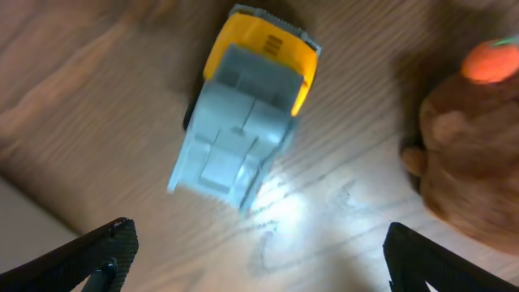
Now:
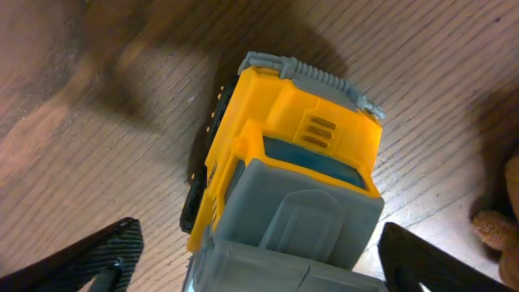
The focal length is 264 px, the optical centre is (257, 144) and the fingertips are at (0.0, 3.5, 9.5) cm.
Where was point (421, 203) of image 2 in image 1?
[362, 139]
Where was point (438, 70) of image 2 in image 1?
[367, 33]
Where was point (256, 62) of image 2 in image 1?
[240, 9]
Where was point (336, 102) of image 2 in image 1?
[285, 33]
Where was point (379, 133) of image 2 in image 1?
[314, 56]
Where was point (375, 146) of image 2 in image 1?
[310, 63]
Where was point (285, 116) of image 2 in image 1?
[253, 34]
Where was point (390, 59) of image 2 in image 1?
[335, 23]
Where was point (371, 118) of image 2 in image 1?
[309, 48]
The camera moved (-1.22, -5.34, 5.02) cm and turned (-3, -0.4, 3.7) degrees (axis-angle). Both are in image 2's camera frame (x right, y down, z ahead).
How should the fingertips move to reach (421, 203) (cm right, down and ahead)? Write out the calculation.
Match in image 1: (362, 139)
Lens distortion: small
Corrected for the turn = (362, 139) rotated by (3, 0.4, -3.7) degrees = (363, 118)
Shift in y = 118 - 203 = -85 px
Pixels from centre = 118 - 144 = -26 px
Depth = (focal length * move down - pixels from centre * move ahead) / shift = (264 * (-5.34) - (-26) * 5.02) / (-85) = (-1409.76 - (-130.52)) / (-85) = -1279.24 / (-85) = 15.0 cm
Right of the camera = (x - centre x) * depth / focal length = (421 - 257) * 15.0 / 264 = 9.3 cm
Down from the camera = (y - centre y) * depth / focal length = (203 - 144) * 15.0 / 264 = 3.4 cm
Offset = (right, down, depth) - fingertips = (9.3, 3.4, 15.0) - (0.0, 3.5, 9.5) = (9.3, -0.1, 5.5) cm
Between the fingers? no
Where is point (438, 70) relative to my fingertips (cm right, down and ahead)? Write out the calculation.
Match in image 1: (367, 33)
Lens distortion: small
Corrected for the turn = (367, 33) rotated by (3, 0.4, -3.7) degrees = (364, 9)
Shift in x = 364 - 438 = -74 px
Pixels from centre = 364 - 257 = 107 px
Depth = (focal length * move right - pixels from centre * move ahead) / shift = (264 * (-1.22) - 107 * 5.02) / (-74) = (-322.08 - 537.14) / (-74) = -859.22 / (-74) = 11.6 cm
Right of the camera ≈ 8.1 cm
Down from the camera ≈ -3.3 cm
Offset = (right, down, depth) - fingertips = (8.1, -3.3, 11.6) - (0.0, 3.5, 9.5) = (8.1, -6.8, 2.1) cm
Between the fingers? no
